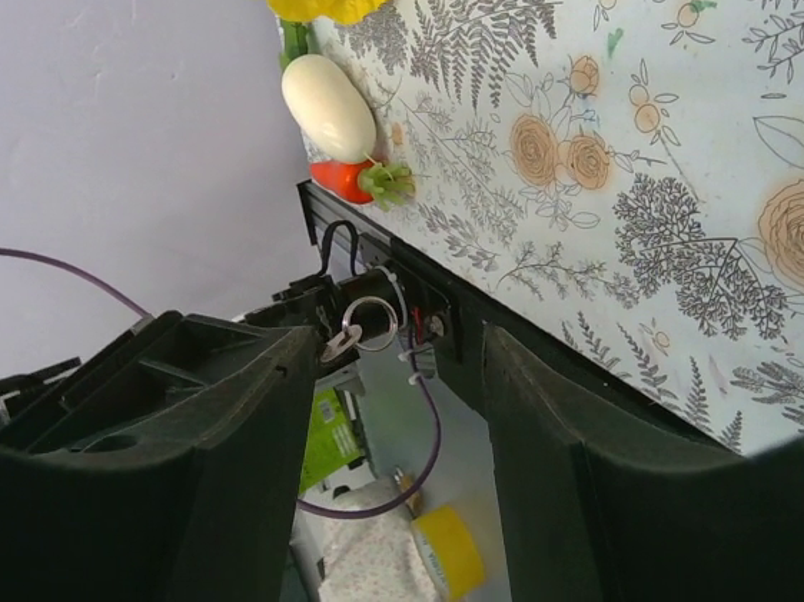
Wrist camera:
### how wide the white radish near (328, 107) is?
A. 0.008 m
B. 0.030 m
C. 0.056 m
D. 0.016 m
C

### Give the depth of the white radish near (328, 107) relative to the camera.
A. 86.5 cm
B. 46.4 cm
B

